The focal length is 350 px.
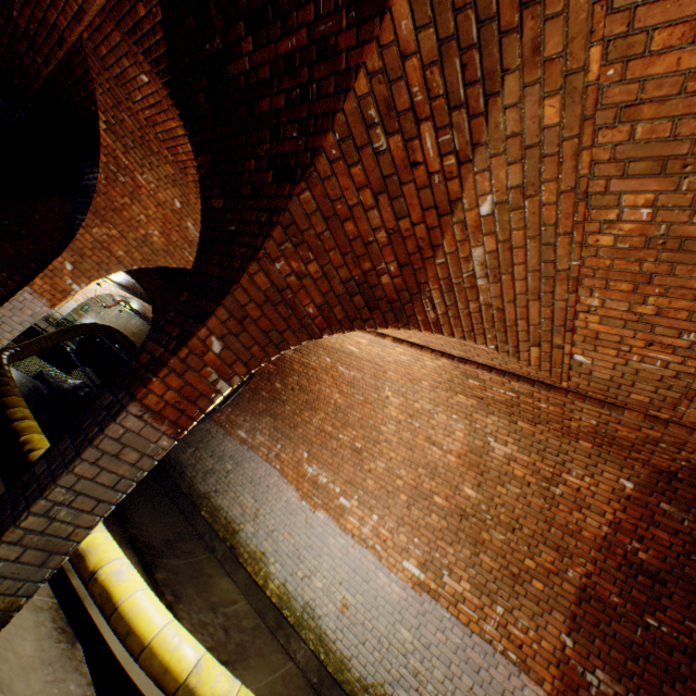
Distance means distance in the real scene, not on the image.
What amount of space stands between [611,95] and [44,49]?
629 centimetres

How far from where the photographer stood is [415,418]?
5.99 m

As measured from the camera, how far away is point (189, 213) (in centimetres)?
562

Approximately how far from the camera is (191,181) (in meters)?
5.01

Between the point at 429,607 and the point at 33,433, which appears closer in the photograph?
the point at 429,607

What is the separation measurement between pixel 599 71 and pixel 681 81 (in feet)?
1.07

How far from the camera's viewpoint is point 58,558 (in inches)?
88.1

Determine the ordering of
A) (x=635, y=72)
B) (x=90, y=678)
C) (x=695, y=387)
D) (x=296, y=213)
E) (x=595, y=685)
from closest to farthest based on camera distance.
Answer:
(x=635, y=72) → (x=296, y=213) → (x=695, y=387) → (x=90, y=678) → (x=595, y=685)

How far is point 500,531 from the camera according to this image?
509cm

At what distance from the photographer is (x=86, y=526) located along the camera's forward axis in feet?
7.58

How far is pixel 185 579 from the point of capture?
5.87 metres

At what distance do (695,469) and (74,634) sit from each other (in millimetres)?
6201

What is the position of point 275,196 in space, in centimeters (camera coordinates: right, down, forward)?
(-50, -105, 241)

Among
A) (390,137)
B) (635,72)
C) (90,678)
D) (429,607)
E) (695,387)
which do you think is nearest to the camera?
(635,72)

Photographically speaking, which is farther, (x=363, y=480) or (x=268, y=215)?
(x=363, y=480)

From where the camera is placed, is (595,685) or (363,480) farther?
(363,480)

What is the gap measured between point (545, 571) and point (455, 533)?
4.07ft

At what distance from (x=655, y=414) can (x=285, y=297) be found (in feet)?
11.3

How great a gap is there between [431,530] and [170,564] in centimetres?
449

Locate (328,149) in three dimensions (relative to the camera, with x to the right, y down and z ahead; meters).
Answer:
(-0.12, -1.21, 2.12)

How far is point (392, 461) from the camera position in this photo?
6.36 m

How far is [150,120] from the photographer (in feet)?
14.4

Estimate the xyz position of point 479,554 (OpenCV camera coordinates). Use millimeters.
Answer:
(1940, 3051, 5152)
